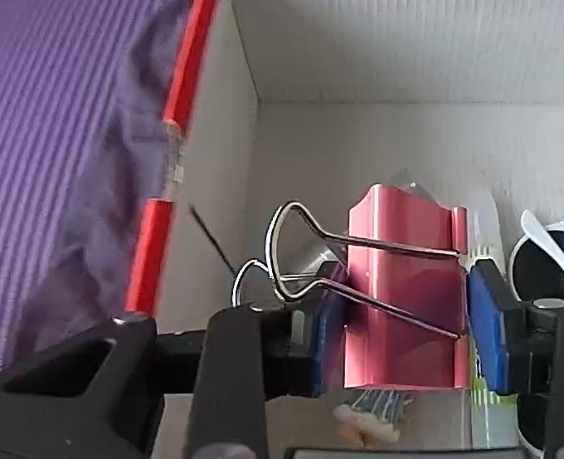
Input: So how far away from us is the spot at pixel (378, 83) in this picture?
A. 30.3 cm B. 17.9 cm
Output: A
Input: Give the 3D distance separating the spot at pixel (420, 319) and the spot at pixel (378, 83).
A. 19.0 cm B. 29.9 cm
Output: A
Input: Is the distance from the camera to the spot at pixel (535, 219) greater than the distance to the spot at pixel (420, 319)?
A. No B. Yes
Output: B
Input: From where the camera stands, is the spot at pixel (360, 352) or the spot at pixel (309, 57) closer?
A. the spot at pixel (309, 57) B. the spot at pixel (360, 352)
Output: B
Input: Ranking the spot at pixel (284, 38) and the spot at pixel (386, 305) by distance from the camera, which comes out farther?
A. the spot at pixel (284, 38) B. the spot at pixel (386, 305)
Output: A
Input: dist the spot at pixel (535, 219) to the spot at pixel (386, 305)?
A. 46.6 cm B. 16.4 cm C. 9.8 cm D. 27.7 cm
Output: B
